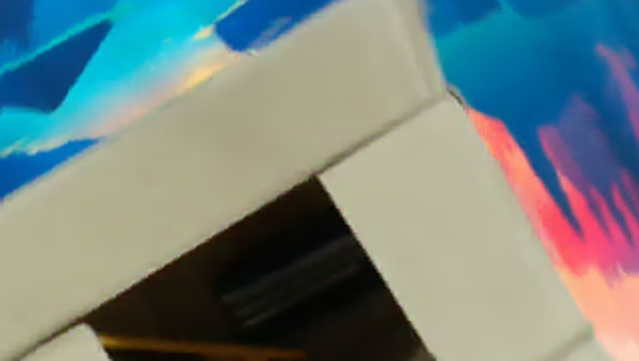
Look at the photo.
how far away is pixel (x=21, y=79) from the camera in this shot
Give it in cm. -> ~45.8 centimeters
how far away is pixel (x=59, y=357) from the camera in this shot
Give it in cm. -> ~29.6 centimeters
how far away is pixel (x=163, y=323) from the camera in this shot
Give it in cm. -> ~45.9 centimeters
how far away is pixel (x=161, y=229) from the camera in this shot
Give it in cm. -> ~29.6 centimeters
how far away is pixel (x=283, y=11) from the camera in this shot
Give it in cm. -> ~46.9 centimeters
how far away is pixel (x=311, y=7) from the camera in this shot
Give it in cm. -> ~47.1 centimeters
